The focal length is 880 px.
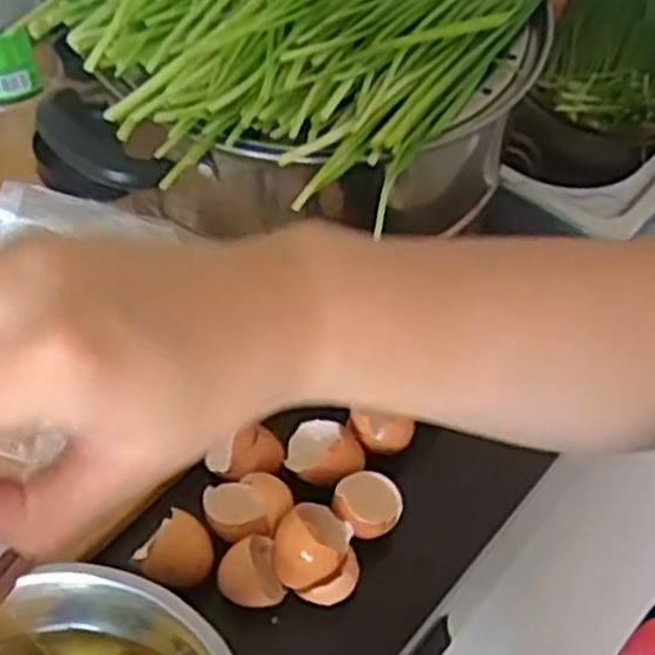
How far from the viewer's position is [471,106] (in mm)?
518

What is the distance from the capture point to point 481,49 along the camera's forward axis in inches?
20.24

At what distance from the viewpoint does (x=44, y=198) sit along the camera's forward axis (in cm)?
40.2

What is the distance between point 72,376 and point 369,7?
14.32 inches

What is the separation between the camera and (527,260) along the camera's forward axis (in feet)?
1.032

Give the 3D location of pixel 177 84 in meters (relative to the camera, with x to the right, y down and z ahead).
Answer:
(-0.076, -0.121, 0.480)

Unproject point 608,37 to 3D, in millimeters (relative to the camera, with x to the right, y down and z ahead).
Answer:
(336, -339, 1097)

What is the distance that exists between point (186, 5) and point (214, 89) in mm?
64

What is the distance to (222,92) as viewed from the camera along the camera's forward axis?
0.478m

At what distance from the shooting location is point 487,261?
30.8cm

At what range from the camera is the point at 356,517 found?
1.718 feet

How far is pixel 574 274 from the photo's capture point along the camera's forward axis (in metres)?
0.315

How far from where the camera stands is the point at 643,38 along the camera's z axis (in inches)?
42.07

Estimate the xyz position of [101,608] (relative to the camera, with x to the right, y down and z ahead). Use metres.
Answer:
(-0.126, 0.156, 0.477)

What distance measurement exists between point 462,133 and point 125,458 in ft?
1.131

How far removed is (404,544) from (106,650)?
19.8cm
